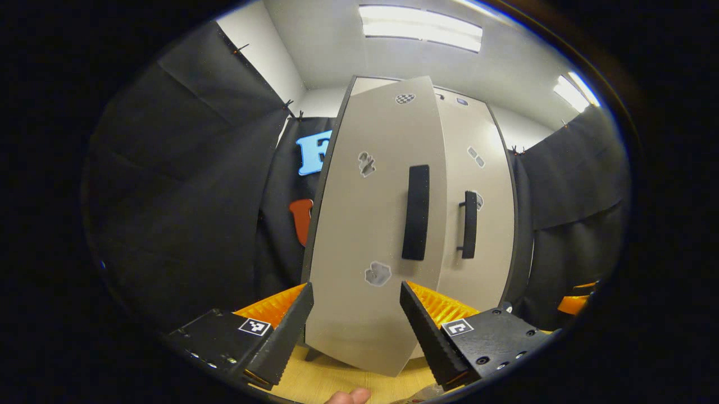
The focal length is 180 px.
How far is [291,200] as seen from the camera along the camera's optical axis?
0.741m

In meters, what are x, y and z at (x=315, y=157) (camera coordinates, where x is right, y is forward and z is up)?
(-0.191, 0.755, 0.239)

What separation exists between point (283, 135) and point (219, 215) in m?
0.570

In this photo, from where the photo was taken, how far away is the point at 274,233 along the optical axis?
69.9cm

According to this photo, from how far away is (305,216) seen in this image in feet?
2.365

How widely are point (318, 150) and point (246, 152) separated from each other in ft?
1.045

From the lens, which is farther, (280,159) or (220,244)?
(280,159)

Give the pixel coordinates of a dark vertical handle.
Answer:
(415, 212)

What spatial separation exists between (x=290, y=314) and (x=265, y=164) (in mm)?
803

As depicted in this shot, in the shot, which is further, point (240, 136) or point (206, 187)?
point (240, 136)

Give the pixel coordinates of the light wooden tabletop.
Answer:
(337,379)

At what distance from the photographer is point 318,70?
1.535m

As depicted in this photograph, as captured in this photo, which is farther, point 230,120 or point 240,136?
point 240,136

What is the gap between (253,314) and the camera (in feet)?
0.248

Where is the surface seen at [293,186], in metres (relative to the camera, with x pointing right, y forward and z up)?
(-0.291, 0.758, 0.095)

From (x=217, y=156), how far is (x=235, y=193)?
0.579 feet

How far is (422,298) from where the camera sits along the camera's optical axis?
0.107m

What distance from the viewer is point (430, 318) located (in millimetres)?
77

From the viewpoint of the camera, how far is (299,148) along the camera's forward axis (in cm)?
82.6
